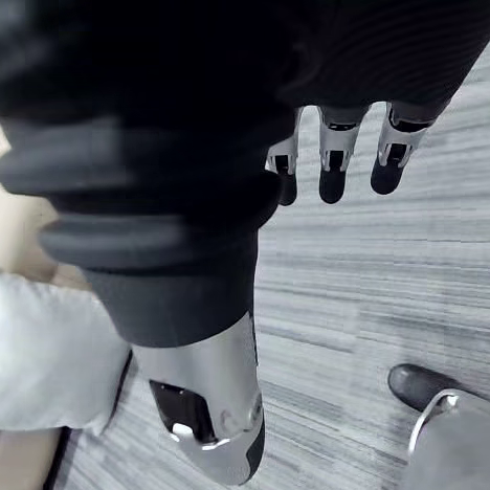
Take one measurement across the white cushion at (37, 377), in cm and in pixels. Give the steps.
Real span ≈ 35.0 cm
Endpoints: (24, 429), (60, 288)
Span in pixels = sqrt((60 - 24)^2 + (429 - 288)^2) = 146 px
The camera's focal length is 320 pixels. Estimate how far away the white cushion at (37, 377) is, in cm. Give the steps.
Distance = focal length * real span / span in pixels = 320 * 35.0 / 146 = 76.7 cm
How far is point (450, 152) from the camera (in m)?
0.615
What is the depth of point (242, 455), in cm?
8.9
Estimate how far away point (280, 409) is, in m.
0.642
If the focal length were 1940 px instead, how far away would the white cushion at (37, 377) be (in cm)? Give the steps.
Distance = focal length * real span / span in pixels = 1940 * 35.0 / 146 = 465.1 cm
